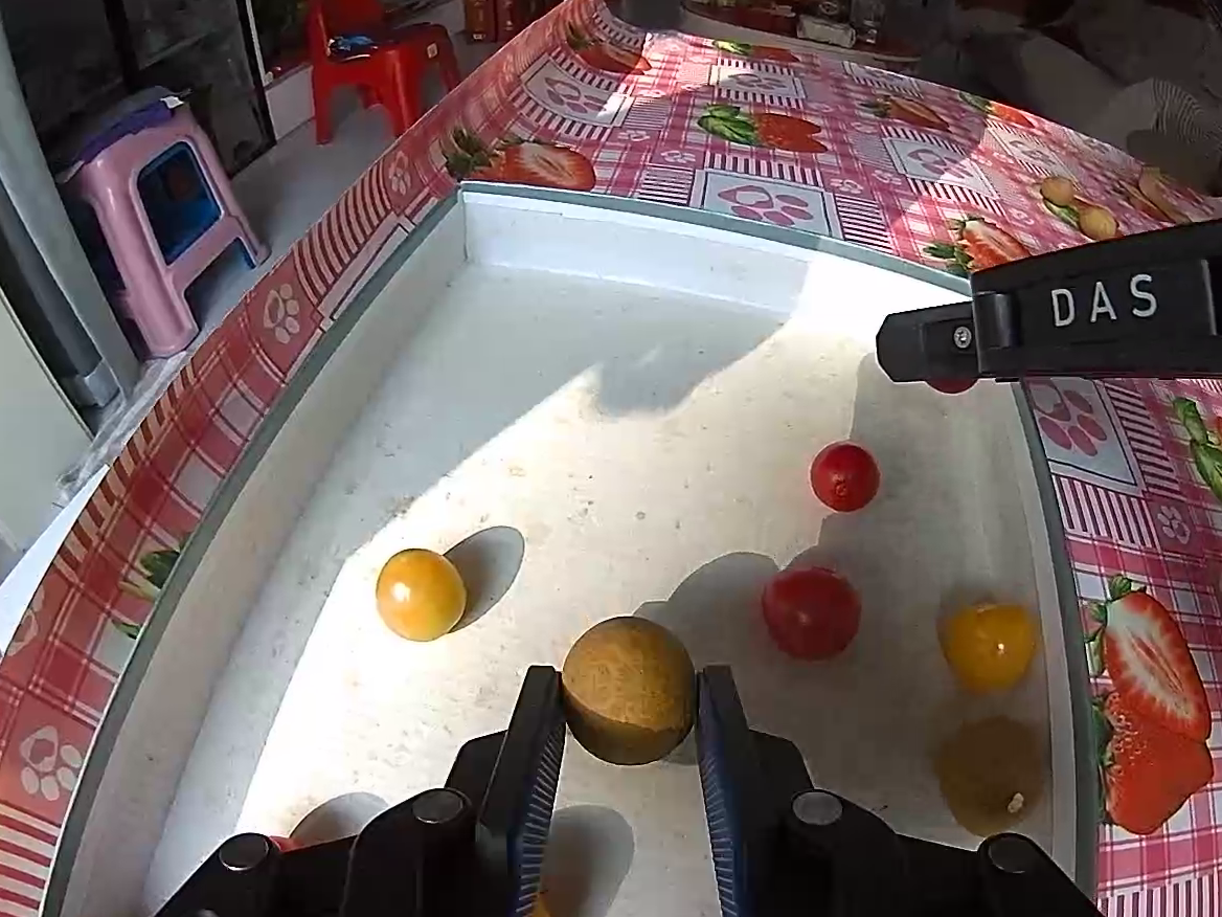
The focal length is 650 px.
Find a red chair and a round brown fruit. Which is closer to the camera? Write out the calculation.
Red chair: at (374, 56), depth ~ 138.8 cm
Round brown fruit: at (628, 688), depth ~ 10.9 cm
Depths: 10.9 < 138.8
Closer to the camera: round brown fruit
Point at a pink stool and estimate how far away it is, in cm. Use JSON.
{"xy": [162, 210], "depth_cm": 93.1}
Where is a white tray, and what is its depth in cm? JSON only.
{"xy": [374, 392], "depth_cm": 19.8}
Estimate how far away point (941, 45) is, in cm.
259.9
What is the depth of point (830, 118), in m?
0.391
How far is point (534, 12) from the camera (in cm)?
238.7
